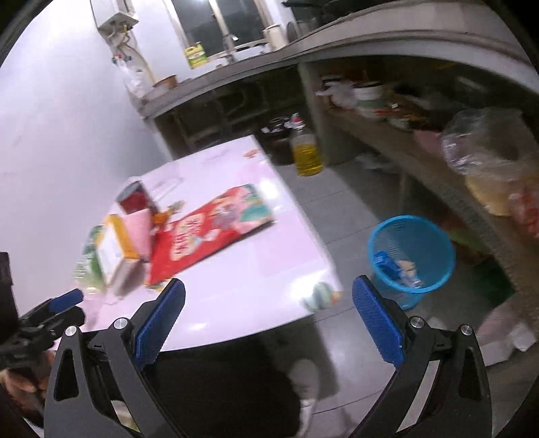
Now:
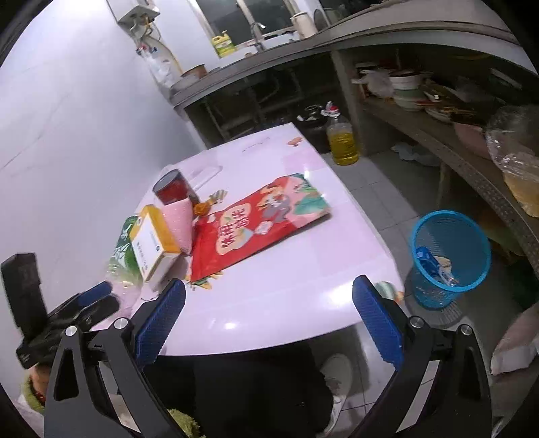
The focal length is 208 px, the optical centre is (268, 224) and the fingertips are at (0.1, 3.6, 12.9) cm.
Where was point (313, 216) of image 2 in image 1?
[256, 223]
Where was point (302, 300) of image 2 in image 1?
[243, 300]
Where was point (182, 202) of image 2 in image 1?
[142, 212]
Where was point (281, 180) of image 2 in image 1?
[232, 191]
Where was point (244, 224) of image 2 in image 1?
[196, 232]
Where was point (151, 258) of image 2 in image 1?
[113, 265]
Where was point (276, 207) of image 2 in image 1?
[224, 216]
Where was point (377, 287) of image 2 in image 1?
[314, 288]
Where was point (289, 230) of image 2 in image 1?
[233, 236]
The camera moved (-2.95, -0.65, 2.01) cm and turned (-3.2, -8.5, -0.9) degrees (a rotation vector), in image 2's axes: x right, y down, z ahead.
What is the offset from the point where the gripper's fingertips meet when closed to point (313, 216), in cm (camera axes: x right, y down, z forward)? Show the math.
Same point in image 1: (256, 223)
Lens distortion: small
With the camera's turn undone = (256, 223) rotated by (3.2, 8.5, 0.9) degrees = (287, 211)
Shift in x = 287 - 313 = -26 px
Pixels from centre = 287 - 268 = 19 px
Depth = (focal length · move right - pixels from centre · move ahead) / shift = (208 · (-2.95) - 19 · 2.01) / (-26) = (-613.6 - 38.19) / (-26) = -651.79 / (-26) = 25.1 cm
Right of the camera ≈ 5.6 cm
Down from the camera ≈ -0.9 cm
From the fingertips = (right, down, depth) - fingertips = (5.6, -0.9, 25.1) - (0.1, 3.6, 12.9) = (5.5, -4.5, 12.2) cm
Between the fingers? no
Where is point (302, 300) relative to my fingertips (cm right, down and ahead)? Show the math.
Same point in image 1: (243, 300)
Lens distortion: too large to triangulate
Depth by eye ≈ 18.9 cm
Right of the camera ≈ 3.3 cm
Down from the camera ≈ 7.4 cm
From the fingertips = (right, down, depth) - fingertips = (3.3, 7.4, 18.9) - (0.1, 3.6, 12.9) = (3.2, 3.8, 6.0) cm
Between the fingers? no
